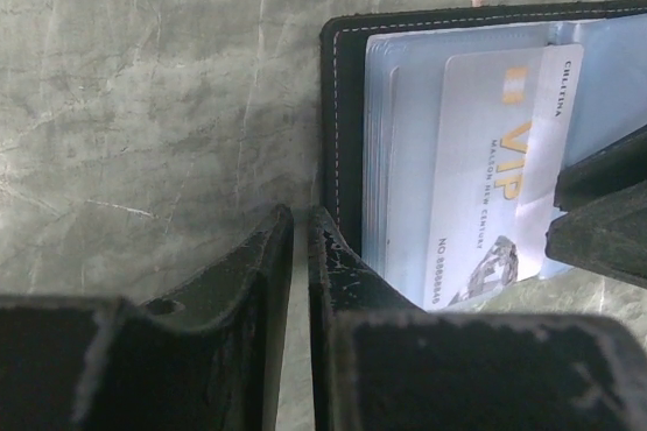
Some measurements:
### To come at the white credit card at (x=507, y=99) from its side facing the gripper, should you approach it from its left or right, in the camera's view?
Left

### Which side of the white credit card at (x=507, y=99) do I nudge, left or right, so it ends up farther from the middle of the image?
Left

